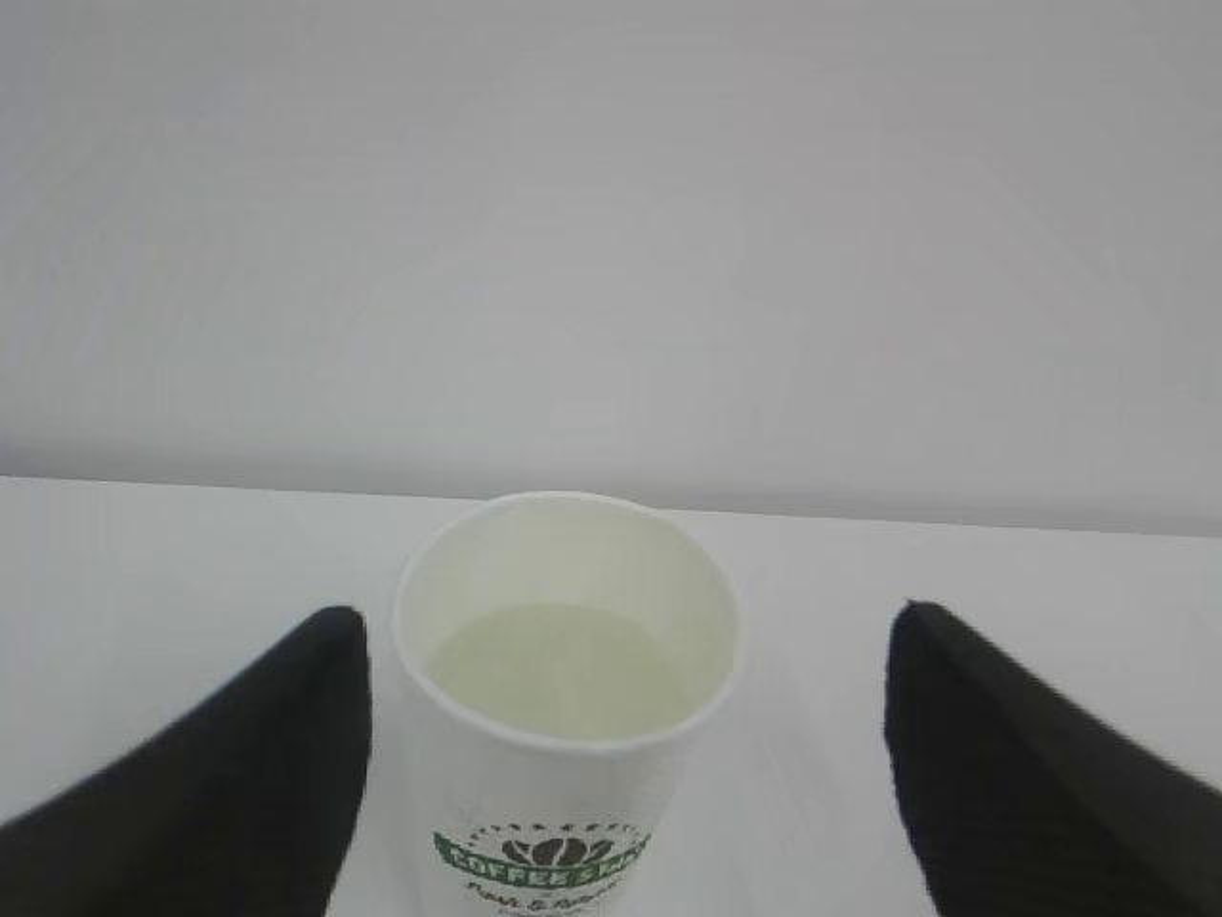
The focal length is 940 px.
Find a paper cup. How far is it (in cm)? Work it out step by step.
Pixel: (531, 822)
Edges: (409, 704), (718, 704)
Size in pixels = 718 - 409 = 309 px
True size: about 6.5 cm
Distance from the camera = focal length * true size / size in pixels = 940 * 6.5 / 309 = 19.8 cm
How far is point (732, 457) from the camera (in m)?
0.492
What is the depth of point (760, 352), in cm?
46.0
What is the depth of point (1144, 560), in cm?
49.5
